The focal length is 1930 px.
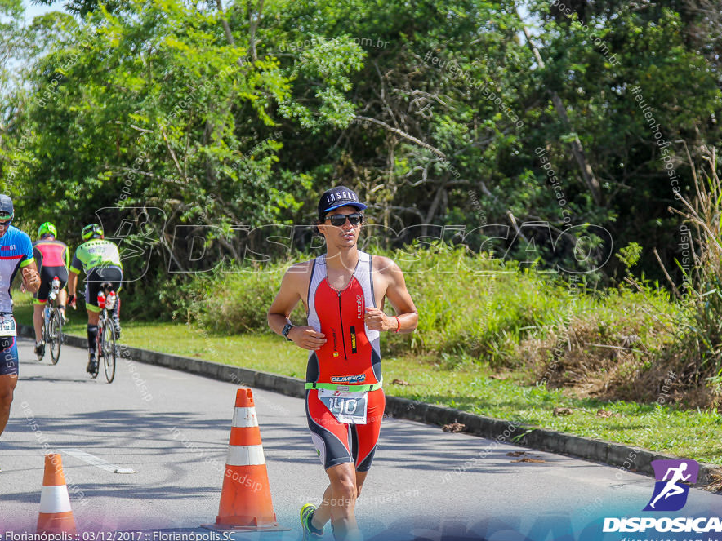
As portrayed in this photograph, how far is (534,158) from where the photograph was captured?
46.0m

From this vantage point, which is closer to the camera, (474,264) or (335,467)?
(335,467)

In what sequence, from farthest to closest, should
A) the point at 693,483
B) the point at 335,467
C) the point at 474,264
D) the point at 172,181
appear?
the point at 172,181
the point at 474,264
the point at 693,483
the point at 335,467

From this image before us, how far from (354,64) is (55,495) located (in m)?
34.8

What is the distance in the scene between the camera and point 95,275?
25.7 meters

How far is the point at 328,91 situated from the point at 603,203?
26.2 ft

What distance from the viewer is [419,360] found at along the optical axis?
2946 cm

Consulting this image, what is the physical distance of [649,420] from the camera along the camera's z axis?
18308 millimetres

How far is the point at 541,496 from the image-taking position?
13.5m

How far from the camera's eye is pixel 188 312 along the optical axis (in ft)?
139

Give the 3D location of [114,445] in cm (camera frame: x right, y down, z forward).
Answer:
(-215, 152, 1681)

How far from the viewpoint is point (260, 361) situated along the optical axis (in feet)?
95.9

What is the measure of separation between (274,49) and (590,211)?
828cm

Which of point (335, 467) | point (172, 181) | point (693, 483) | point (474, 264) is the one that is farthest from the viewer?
point (172, 181)

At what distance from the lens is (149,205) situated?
43.9m

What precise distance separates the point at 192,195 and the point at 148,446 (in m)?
26.2

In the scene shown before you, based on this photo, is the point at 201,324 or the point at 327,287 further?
the point at 201,324

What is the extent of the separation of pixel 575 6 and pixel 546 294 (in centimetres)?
1874

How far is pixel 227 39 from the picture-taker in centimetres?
4373

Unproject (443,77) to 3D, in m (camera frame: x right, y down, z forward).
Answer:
(1.97, -4.63, 46.37)

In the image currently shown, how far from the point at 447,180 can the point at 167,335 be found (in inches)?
428

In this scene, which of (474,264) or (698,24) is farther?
(698,24)

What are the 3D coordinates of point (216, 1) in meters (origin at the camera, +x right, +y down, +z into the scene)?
(-3.33, -6.19, 44.26)
